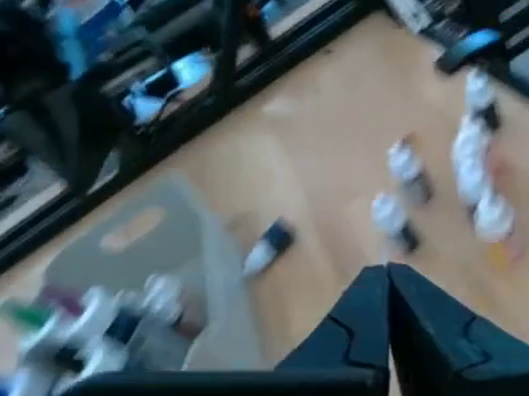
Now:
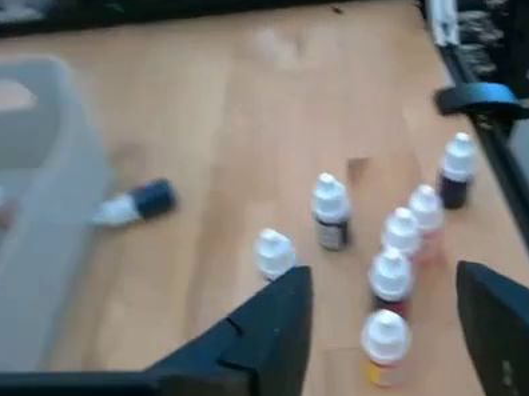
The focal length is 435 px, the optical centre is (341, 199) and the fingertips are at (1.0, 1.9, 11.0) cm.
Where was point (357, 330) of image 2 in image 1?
[471, 233]
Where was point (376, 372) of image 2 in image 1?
[502, 250]
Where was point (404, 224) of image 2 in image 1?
[464, 145]
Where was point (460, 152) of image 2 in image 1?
[475, 86]
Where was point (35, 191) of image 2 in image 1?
[209, 267]
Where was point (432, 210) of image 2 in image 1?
[479, 131]
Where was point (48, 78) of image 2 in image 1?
[172, 192]
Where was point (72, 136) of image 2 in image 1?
[208, 218]
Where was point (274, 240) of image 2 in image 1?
[383, 202]
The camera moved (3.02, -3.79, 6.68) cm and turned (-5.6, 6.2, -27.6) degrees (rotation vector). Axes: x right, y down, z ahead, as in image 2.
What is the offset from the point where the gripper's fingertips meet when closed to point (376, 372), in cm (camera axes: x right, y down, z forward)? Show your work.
In image 1: (502, 250)
Lens distortion: small
With the camera's turn undone = (502, 250) rotated by (5.6, -6.2, 27.6) degrees = (420, 263)
Disparity in y = 263 - 372 = -109 px
Pixels from centre = 263 - 199 = 64 px
Depth = (focal length × move down - pixels from centre × move ahead) / disparity = (435 × (-3.79) - 64 × 6.68) / (-109) = (-1648.65 - 427.52) / (-109) = -2076.17 / (-109) = 19.0 cm
Right of the camera = (x - centre x) × depth / focal length = (376 - 341) × 19.0 / 435 = 1.5 cm
Down from the camera = (y - centre y) × depth / focal length = (372 - 199) × 19.0 / 435 = 7.6 cm
From the fingertips = (right, down, depth) - fingertips = (1.5, 7.6, 19.0) - (1.0, 1.9, 11.0) = (0.5, 5.7, 8.0) cm
Between the fingers? no
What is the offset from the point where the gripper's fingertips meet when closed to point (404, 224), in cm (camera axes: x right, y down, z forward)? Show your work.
In image 1: (464, 145)
Lens distortion: small
With the camera's turn undone = (464, 145) rotated by (5.6, -6.2, 27.6) degrees = (438, 156)
Disparity in y = 156 - 224 = -68 px
Pixels from centre = 156 - 199 = -43 px
Depth = (focal length × move down - pixels from centre × move ahead) / disparity = (435 × (-3.79) - (-43) × 6.68) / (-68) = (-1648.65 - (-287.24)) / (-68) = -1361.41 / (-68) = 20.0 cm
Right of the camera = (x - centre x) × depth / focal length = (404 - 341) × 20.0 / 435 = 2.9 cm
Down from the camera = (y - centre y) × depth / focal length = (224 - 199) × 20.0 / 435 = 1.1 cm
From the fingertips = (right, down, depth) - fingertips = (2.9, 1.1, 20.0) - (1.0, 1.9, 11.0) = (1.9, -0.8, 9.0) cm
Between the fingers? no
